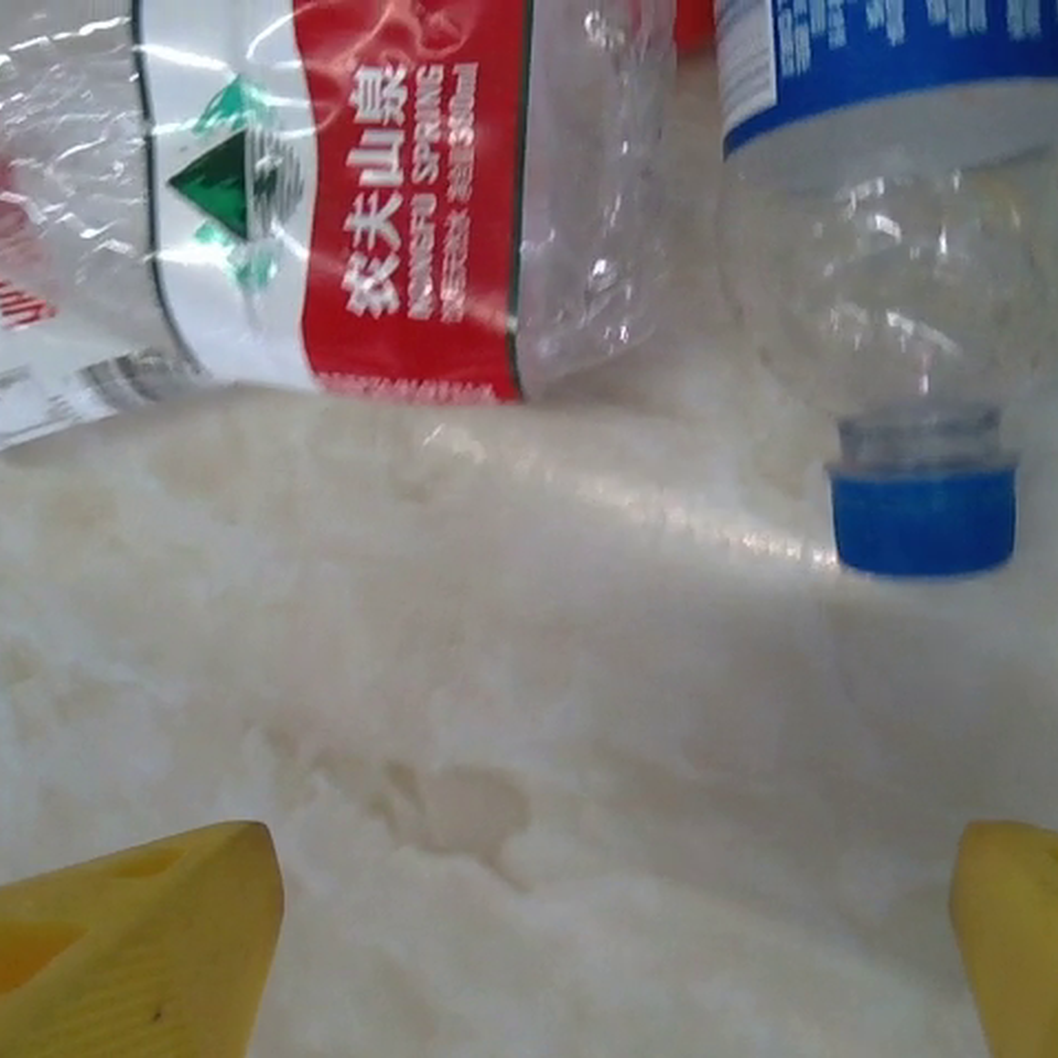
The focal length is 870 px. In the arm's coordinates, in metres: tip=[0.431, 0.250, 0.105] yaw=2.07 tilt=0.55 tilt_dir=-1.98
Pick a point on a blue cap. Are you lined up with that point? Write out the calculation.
Blue cap: pixel (922, 521)
Spot straight below the gripper: (770, 698)
Offset right in the image ≈ 0.030 m
Offset up in the image ≈ 0.037 m
Image right, in the arm's axes = (cos(yaw), sin(yaw)) = (cos(2.07), sin(2.07)) = (-0.479, 0.878)
Image up, in the arm's axes = (-sin(yaw), cos(yaw)) = (-0.878, -0.479)
Move = offset right * image right + offset up * image up = 0.030 * (-0.479, 0.878) + 0.037 * (-0.878, -0.479) = (-0.047, 0.009) m
New position = tip + move = (0.431, 0.250) + (-0.047, 0.009) = (0.384, 0.259) m
Distance to move = sqrt((-0.047)^2 + 0.009^2) = 0.048 m
Lined up (within 0.02 m)? 0.048 >= 0.02, so no
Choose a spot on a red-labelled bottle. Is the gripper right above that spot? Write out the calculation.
Red-labelled bottle: pixel (391, 199)
Spot straight below the gripper: (770, 698)
Offset right in the image ≈ -0.051 m
Offset up in the image ≈ 0.089 m
Image right, in the arm's axes = (cos(yaw), sin(yaw)) = (cos(2.07), sin(2.07)) = (-0.479, 0.878)
Image up, in the arm's axes = (-sin(yaw), cos(yaw)) = (-0.878, -0.479)
Move = offset right * image right + offset up * image up = -0.051 * (-0.479, 0.878) + 0.089 * (-0.878, -0.479) = (-0.054, -0.087) m
New position = tip + move = (0.431, 0.250) + (-0.054, -0.087) = (0.377, 0.163) m
Distance to move = sqrt((-0.054)^2 + (-0.087)^2) = 0.102 m
Lined up (within 0.02 m)? 0.102 >= 0.02, so no
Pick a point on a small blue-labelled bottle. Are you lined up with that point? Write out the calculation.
Small blue-labelled bottle: pixel (909, 221)
Spot straight below the gripper: (770, 698)
Offset right in the image ≈ 0.028 m
Offset up in the image ≈ 0.081 m
Image right, in the arm's axes = (cos(yaw), sin(yaw)) = (cos(2.07), sin(2.07)) = (-0.479, 0.878)
Image up, in the arm's axes = (-sin(yaw), cos(yaw)) = (-0.878, -0.479)
Move = offset right * image right + offset up * image up = 0.028 * (-0.479, 0.878) + 0.081 * (-0.878, -0.479) = (-0.085, -0.014) m
New position = tip + move = (0.431, 0.250) + (-0.085, -0.014) = (0.346, 0.236) m
Distance to move = sqrt((-0.085)^2 + (-0.014)^2) = 0.086 m
Lined up (within 0.02 m)? 0.086 >= 0.02, so no
